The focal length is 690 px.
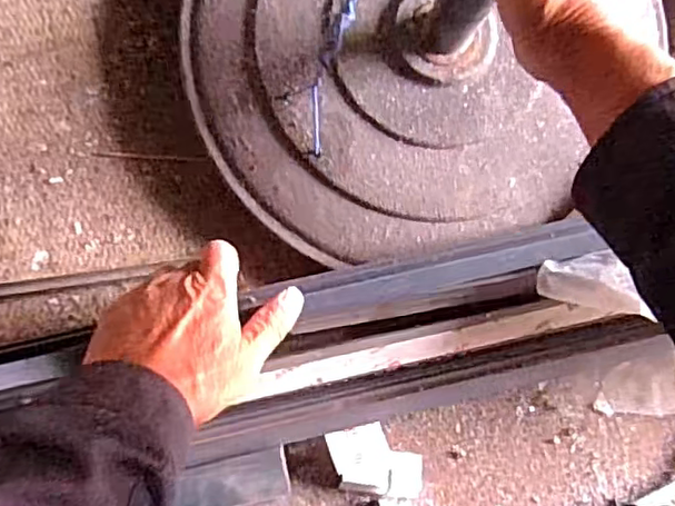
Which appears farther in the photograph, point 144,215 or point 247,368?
point 144,215

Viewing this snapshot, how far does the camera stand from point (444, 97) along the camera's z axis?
53.1 cm

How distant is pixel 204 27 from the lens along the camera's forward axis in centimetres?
54.1

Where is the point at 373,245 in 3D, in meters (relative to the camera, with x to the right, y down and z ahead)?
(0.029, -0.006, 0.547)

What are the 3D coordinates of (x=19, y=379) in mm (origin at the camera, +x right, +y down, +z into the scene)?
(-211, 84, 479)

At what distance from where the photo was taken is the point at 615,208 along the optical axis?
1.008 feet

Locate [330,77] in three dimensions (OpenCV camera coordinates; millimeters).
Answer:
(-5, -136, 530)

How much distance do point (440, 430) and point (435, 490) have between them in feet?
0.159

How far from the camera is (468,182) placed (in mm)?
540

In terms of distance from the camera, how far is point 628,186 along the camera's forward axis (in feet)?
0.969

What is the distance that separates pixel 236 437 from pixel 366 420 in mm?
106

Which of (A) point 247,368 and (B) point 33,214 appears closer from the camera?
(A) point 247,368

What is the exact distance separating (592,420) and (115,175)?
453mm

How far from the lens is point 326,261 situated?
0.553 meters

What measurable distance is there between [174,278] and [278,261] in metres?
0.125

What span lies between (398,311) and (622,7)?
33.6 centimetres

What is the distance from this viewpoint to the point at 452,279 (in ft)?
1.731

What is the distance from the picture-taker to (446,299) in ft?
1.750

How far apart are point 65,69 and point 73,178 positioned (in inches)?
3.54

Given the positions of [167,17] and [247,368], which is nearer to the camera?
[247,368]

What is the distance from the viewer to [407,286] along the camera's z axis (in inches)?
20.70
